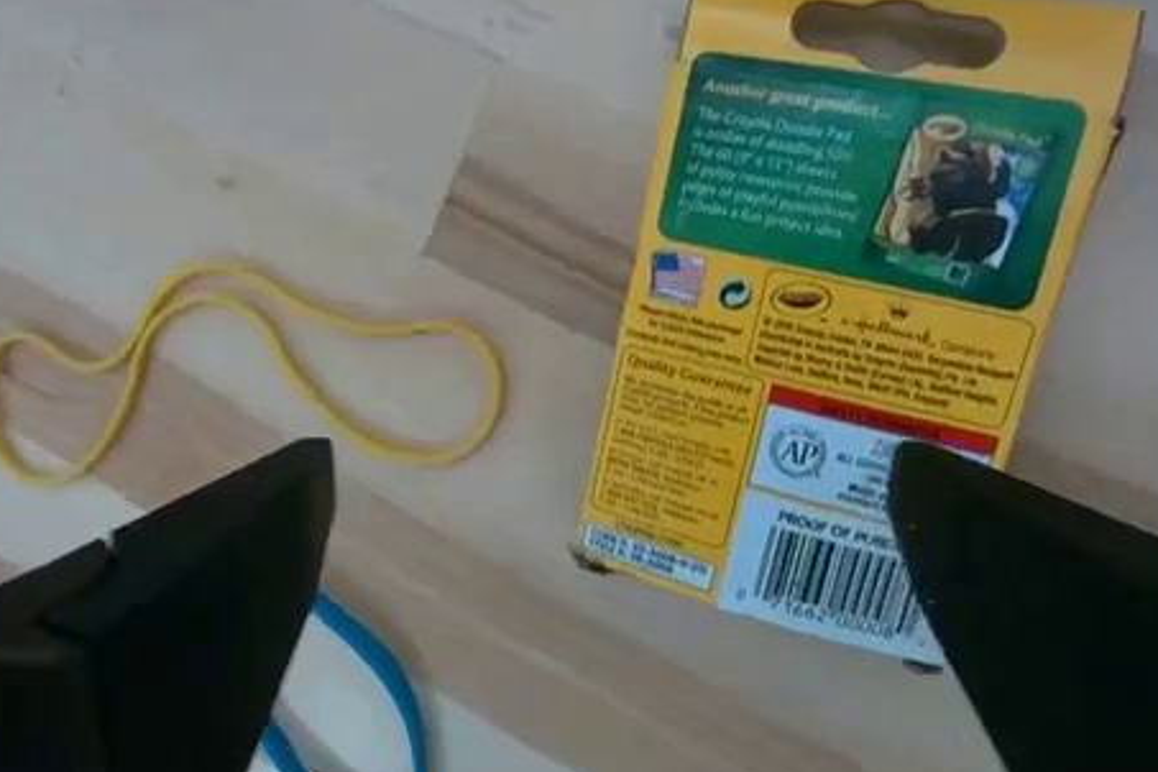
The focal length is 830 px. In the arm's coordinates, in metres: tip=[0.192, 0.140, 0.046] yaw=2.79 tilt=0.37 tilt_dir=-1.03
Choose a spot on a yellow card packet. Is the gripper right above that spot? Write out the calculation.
Yellow card packet: at (857, 287)
Going straight down, the gripper lands at: (664, 400)
Error right in the picture ≈ 0.032 m
Error up in the picture ≈ 0.021 m
Picture right, in the arm's axes = (cos(yaw), sin(yaw)) = (cos(2.79), sin(2.79)) = (-0.939, 0.344)
Picture up, in the arm's axes = (-sin(yaw), cos(yaw)) = (-0.344, -0.939)
Move = error right × picture right + error up × picture up = 0.032 × (-0.939, 0.344) + 0.021 × (-0.344, -0.939) = (-0.037, -0.009) m
Goal = tip + move = (0.192, 0.140) + (-0.037, -0.009) = (0.155, 0.131) m
Distance to move = √((-0.037)² + (-0.009)²) = 0.038 m
Lined up (within 0.02 m)? 0.038 ≥ 0.02, so no
